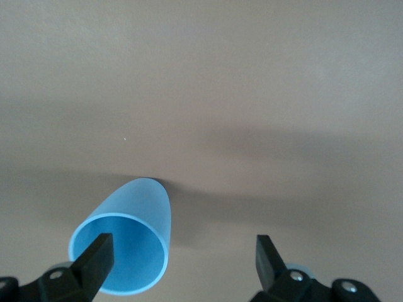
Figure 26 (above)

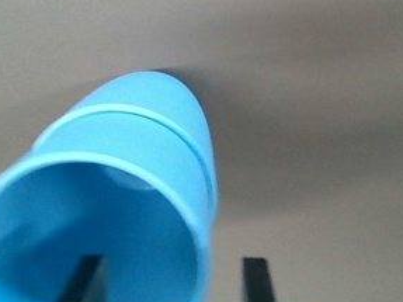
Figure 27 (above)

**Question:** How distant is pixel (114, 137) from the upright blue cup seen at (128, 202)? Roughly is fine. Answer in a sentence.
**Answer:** It's about 10 centimetres.

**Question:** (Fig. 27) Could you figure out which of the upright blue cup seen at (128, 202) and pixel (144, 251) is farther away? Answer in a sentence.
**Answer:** I think the upright blue cup seen at (128, 202).

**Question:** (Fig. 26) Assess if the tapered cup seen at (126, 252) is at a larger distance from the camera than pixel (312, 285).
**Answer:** yep

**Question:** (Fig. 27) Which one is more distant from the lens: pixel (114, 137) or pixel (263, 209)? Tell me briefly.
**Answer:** Probably pixel (263, 209).

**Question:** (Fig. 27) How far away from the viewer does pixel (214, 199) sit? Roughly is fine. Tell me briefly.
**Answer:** 23 centimetres, roughly.

